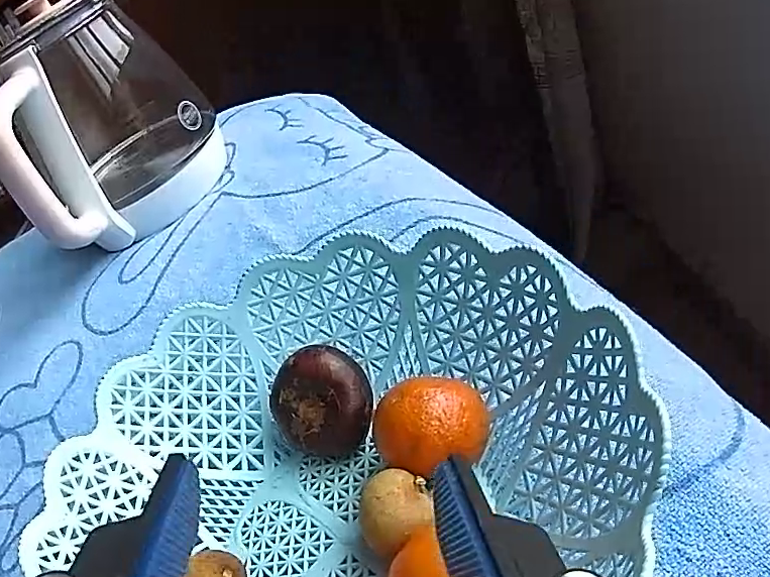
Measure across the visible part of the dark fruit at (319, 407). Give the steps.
Actual size ≈ 4.2 cm
Edge pixels: (309, 455), (333, 347)
Size in the image = √((333 - 309)² + (455 - 347)²) = 111 px
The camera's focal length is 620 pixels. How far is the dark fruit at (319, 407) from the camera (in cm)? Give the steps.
Depth = focal length · actual size / size in the image = 620 · 4.2 / 111 = 23.5 cm
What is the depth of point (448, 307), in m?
0.231
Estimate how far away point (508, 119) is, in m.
1.070
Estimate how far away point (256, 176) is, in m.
0.454
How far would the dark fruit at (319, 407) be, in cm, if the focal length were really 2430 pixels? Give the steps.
Depth = focal length · actual size / size in the image = 2430 · 4.2 / 111 = 91.9 cm
